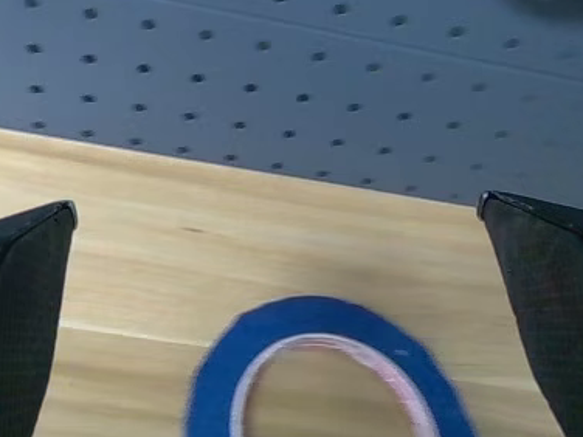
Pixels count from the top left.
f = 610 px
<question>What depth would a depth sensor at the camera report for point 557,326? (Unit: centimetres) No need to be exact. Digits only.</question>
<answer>9</answer>
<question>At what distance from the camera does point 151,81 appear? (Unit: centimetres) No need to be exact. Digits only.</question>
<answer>28</answer>
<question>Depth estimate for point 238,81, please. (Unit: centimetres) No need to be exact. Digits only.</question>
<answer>28</answer>
